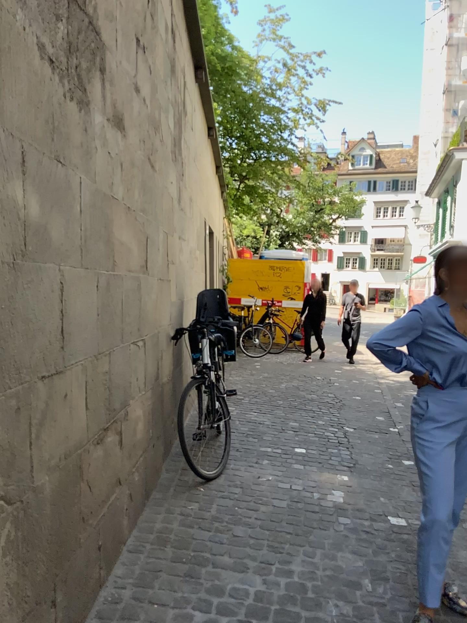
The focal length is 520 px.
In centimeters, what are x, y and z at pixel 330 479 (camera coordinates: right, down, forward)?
(69, 122, 371)

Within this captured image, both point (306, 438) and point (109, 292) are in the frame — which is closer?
point (109, 292)

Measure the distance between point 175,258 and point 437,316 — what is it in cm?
271

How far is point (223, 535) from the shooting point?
2.73 meters

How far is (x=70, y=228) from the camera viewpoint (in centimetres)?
185

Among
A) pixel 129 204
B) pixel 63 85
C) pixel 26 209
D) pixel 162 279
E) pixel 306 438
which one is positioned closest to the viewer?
pixel 26 209

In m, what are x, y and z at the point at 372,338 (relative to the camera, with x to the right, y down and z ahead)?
(0.57, 0.12, 2.14)

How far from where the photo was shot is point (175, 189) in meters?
4.48

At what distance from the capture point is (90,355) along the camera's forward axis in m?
2.06

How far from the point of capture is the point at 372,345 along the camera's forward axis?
82.5 inches

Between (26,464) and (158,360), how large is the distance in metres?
2.11

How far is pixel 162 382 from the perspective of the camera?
3.95m

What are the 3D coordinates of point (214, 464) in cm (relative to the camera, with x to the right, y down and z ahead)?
(-15, 114, 379)

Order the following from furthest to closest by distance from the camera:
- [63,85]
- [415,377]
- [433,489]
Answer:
1. [415,377]
2. [433,489]
3. [63,85]

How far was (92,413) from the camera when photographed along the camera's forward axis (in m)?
2.10

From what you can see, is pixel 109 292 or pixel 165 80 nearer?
pixel 109 292

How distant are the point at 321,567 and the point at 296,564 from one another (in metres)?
0.12

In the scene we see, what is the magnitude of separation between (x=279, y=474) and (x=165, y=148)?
2.57 metres

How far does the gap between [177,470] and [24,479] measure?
2.24m

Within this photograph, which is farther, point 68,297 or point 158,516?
point 158,516

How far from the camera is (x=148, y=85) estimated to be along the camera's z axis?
321cm

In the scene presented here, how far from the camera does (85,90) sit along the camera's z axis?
2029 millimetres

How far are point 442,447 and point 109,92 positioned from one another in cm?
213
